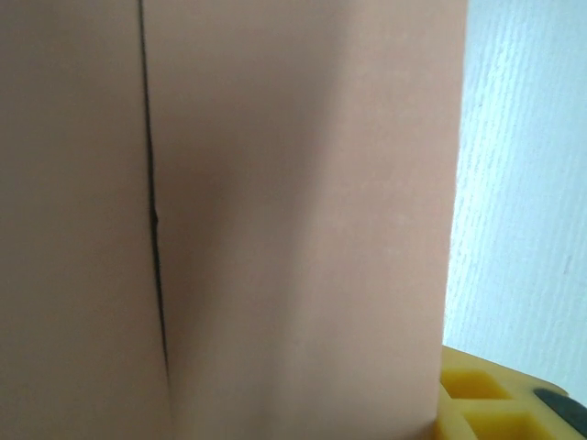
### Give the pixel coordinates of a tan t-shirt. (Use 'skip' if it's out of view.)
skip

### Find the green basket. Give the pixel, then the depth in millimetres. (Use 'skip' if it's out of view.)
skip

### Given pixel <469, 387> and the paper box @ <275, 183>, return the one closer to the camera. (Use 'skip' if it's out of view.)
The paper box @ <275, 183> is nearer.

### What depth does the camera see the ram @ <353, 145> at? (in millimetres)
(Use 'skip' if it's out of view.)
skip

